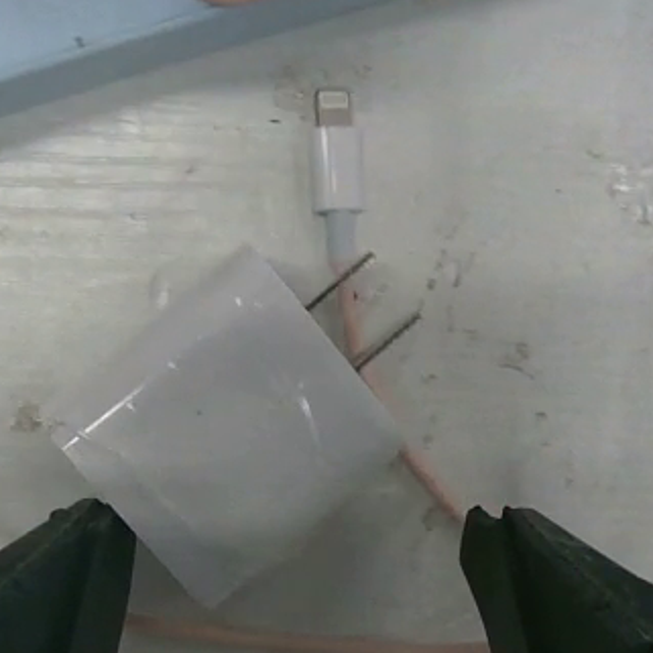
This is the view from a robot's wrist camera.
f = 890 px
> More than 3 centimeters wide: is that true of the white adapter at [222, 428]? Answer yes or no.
yes
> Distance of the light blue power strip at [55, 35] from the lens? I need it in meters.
approximately 0.122 meters
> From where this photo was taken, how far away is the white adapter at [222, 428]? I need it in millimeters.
approximately 134 millimeters
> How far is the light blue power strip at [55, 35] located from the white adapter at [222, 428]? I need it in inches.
approximately 2.4 inches
